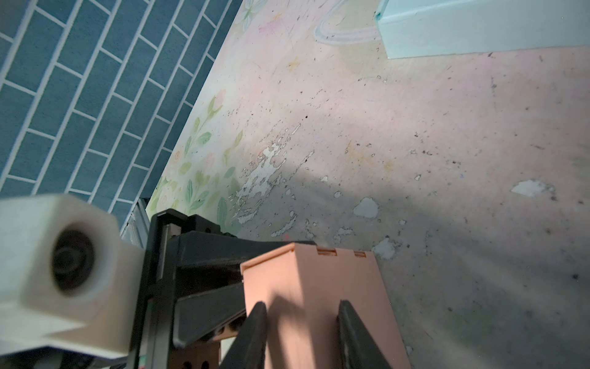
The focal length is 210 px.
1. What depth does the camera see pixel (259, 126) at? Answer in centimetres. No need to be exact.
31 centimetres, roughly.
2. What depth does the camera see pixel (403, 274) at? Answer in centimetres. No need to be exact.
16 centimetres, roughly.
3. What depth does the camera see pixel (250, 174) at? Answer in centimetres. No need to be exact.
30 centimetres, roughly.
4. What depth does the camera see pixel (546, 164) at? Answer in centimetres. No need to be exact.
13 centimetres, roughly.
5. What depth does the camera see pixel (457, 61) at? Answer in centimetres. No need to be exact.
17 centimetres, roughly.
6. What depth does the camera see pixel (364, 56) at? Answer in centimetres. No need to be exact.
23 centimetres, roughly.
